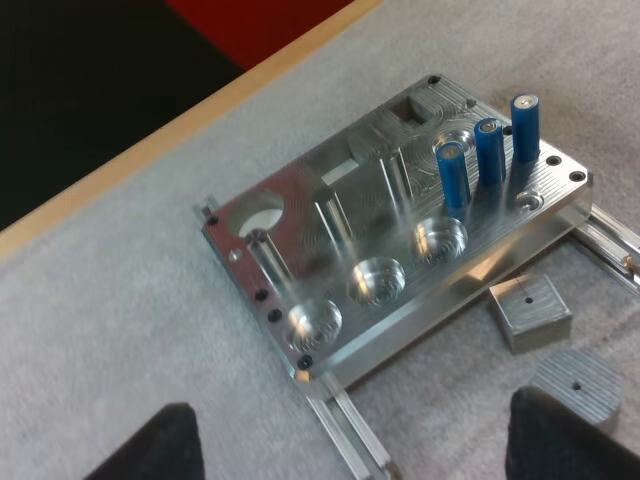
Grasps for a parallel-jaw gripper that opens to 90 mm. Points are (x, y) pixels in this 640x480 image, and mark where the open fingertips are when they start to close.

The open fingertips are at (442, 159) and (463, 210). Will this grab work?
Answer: Yes

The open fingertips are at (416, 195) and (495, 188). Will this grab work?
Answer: Yes

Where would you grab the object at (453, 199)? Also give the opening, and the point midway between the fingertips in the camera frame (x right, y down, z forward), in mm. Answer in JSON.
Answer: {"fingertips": [[435, 190], [477, 180]], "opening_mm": 30, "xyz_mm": [85, -45, 423]}

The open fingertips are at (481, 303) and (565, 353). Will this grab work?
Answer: No

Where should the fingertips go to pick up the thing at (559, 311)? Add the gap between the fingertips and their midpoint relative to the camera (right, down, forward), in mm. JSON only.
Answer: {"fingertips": [[487, 358], [570, 283]], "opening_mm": 81, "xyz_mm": [135, 47, 418]}

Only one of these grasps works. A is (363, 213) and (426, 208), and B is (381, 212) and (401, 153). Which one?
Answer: B

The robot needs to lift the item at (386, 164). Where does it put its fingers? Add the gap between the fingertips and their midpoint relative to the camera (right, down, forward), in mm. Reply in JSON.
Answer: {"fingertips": [[372, 191], [421, 176]], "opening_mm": 36, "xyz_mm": [47, -49, 442]}

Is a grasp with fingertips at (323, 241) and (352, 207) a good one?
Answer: Yes

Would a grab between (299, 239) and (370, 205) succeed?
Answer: Yes

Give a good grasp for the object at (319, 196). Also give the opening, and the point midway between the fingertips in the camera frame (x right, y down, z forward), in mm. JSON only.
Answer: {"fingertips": [[311, 233], [360, 211]], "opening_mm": 39, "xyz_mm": [2, -20, 436]}

